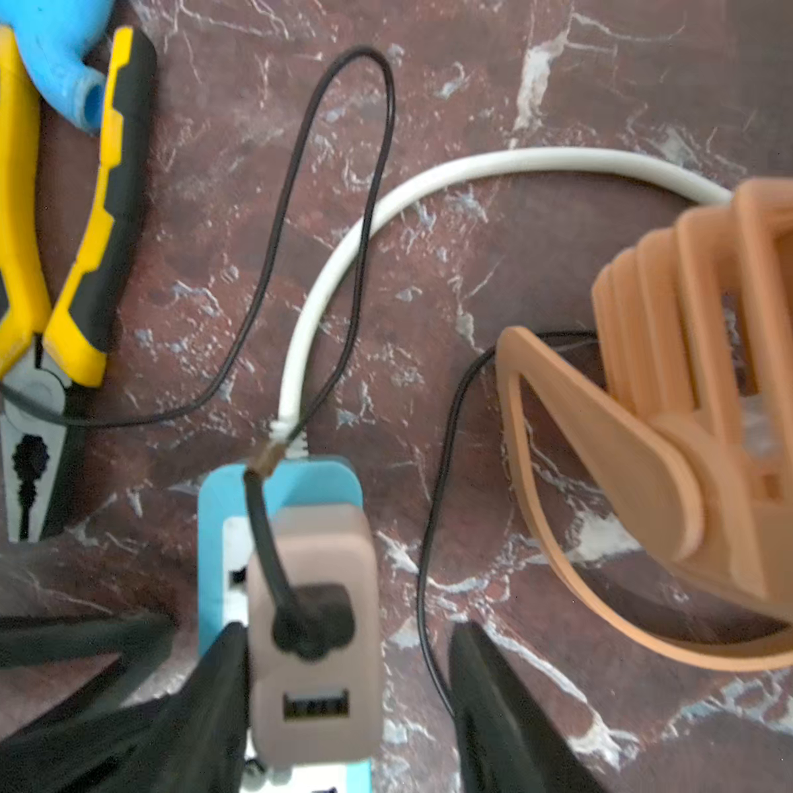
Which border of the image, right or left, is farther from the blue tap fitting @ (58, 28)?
Right.
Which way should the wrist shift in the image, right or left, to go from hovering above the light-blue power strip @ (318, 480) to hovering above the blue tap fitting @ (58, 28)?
Left.
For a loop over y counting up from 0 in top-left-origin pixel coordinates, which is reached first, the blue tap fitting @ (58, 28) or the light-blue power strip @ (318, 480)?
The blue tap fitting.
